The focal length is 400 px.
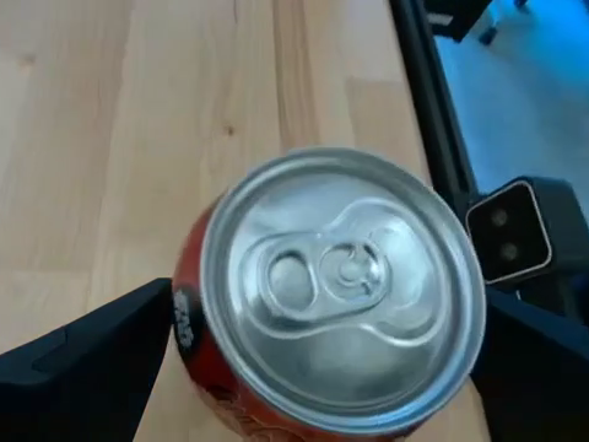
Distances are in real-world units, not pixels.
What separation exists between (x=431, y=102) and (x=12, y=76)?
10.15 inches

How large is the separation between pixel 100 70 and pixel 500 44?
6.293ft

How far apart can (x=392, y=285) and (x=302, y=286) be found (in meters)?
0.02

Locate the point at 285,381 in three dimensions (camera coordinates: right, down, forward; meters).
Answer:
(-0.002, 0.027, 0.066)

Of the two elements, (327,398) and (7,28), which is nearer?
(327,398)

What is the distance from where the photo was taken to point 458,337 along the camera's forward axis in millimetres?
75

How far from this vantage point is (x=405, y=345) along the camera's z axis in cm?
7.2

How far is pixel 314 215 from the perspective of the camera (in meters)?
0.08

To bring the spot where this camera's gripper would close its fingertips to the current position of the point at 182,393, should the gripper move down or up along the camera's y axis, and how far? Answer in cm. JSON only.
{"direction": "down", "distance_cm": 5.4}

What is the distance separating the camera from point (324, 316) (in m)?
0.07

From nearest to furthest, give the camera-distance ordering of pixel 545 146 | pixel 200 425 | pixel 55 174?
pixel 200 425
pixel 55 174
pixel 545 146

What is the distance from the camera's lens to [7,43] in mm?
220

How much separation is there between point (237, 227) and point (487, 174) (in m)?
1.49

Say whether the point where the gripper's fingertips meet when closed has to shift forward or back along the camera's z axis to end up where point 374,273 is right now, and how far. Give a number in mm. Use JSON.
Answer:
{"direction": "back", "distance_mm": 34}

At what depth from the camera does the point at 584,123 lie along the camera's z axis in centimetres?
165.2

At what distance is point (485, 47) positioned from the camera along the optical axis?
67.20 inches

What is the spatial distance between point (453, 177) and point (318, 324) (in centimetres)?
21.1

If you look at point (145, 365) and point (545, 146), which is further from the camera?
point (545, 146)

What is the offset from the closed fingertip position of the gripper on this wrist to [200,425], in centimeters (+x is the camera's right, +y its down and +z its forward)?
(-4.3, 6.6, 5.5)

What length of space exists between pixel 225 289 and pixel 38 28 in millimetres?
250

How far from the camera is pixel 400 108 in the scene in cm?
27.2

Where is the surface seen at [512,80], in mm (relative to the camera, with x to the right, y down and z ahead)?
(876, -567, 1655)

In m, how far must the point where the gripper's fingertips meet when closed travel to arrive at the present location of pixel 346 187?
0.04

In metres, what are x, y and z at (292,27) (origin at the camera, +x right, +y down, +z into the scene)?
(-0.002, -0.136, 0.281)

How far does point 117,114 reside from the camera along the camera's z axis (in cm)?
21.7

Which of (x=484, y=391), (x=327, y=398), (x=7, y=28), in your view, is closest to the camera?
(x=327, y=398)
